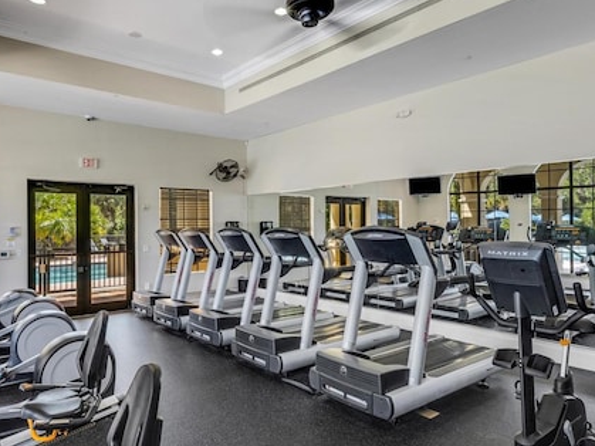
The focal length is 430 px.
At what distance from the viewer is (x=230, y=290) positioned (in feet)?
29.0

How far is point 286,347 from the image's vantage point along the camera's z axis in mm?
4310

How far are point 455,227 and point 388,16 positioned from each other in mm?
3086

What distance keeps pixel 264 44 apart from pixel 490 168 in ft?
11.1

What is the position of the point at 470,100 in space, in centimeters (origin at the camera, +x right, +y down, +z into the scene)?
(226, -162, 586)

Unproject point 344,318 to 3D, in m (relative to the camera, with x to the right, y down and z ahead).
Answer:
(0.63, 1.33, 5.94)

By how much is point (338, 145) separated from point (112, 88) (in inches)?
149

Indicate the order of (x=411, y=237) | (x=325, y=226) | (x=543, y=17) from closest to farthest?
1. (x=411, y=237)
2. (x=543, y=17)
3. (x=325, y=226)

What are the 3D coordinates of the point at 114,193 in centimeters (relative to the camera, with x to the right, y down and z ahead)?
(-336, -53, 751)

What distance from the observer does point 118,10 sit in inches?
184

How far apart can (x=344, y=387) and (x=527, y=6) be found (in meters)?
3.66

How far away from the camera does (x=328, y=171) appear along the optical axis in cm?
771

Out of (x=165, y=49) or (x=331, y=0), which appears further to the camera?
(x=165, y=49)

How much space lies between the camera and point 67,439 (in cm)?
294

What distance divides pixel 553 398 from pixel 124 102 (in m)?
6.24

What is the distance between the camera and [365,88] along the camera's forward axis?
615 centimetres

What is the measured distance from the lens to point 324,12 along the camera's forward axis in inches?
152

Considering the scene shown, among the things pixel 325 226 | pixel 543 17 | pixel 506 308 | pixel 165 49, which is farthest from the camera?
pixel 325 226

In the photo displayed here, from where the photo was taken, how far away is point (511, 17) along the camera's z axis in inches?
164

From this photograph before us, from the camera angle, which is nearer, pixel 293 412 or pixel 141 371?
pixel 141 371

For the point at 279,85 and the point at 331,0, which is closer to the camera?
the point at 331,0

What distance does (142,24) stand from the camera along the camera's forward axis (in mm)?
5018

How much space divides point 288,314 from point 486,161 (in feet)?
11.0
